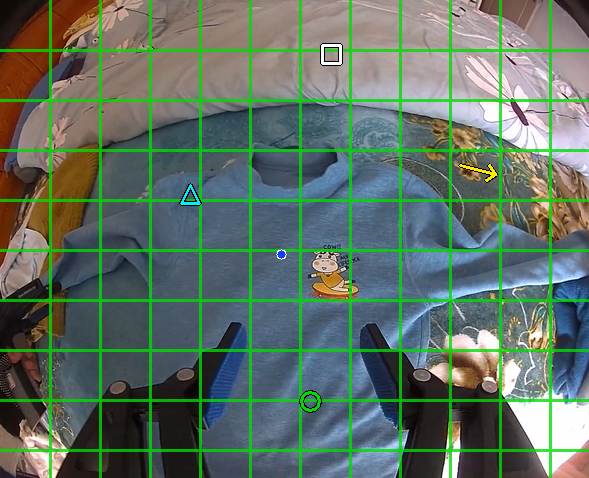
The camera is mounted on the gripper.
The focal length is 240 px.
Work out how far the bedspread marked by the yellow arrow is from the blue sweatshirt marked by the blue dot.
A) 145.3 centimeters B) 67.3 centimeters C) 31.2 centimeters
C) 31.2 centimeters
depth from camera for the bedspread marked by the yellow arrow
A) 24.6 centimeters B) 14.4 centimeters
A) 24.6 centimeters
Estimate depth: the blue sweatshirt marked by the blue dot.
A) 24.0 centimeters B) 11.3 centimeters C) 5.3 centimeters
A) 24.0 centimeters
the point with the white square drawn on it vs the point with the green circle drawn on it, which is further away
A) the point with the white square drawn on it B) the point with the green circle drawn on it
A) the point with the white square drawn on it
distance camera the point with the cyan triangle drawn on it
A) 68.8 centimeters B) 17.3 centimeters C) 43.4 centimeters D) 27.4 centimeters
D) 27.4 centimeters
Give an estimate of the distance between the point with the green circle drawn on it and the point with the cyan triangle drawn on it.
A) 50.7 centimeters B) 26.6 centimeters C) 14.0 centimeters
B) 26.6 centimeters
